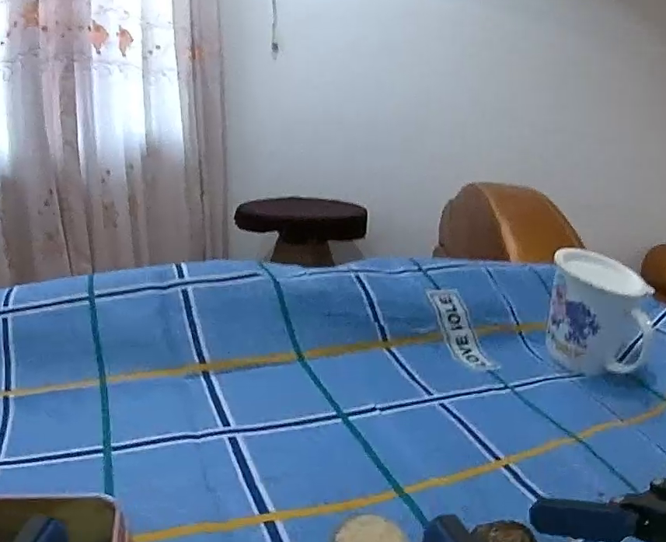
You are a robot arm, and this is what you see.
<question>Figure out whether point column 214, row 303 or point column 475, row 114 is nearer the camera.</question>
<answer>point column 214, row 303</answer>
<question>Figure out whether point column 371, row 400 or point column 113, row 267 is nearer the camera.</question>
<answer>point column 371, row 400</answer>
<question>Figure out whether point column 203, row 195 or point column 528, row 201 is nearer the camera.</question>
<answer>point column 528, row 201</answer>
